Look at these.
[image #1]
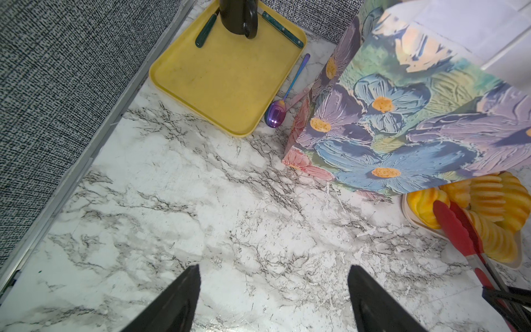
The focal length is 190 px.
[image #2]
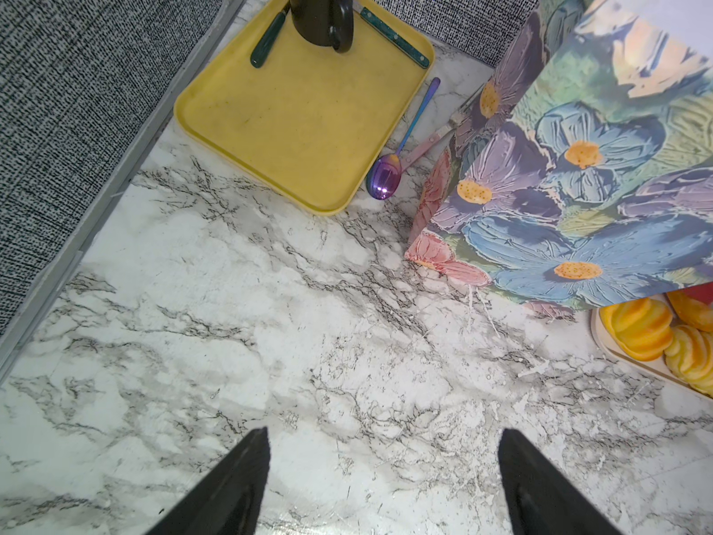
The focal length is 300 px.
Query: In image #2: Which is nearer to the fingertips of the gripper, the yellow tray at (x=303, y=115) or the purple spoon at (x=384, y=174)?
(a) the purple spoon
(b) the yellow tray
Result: (a)
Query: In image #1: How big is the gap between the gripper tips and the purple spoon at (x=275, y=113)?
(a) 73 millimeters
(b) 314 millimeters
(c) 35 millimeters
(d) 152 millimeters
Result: (b)
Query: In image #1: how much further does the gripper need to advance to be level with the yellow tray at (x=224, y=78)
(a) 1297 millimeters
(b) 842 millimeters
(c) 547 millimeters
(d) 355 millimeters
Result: (d)
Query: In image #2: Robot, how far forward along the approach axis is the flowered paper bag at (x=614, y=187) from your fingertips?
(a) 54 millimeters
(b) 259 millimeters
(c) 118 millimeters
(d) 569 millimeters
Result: (c)
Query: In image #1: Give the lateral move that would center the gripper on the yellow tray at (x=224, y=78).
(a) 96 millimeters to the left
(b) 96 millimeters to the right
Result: (a)
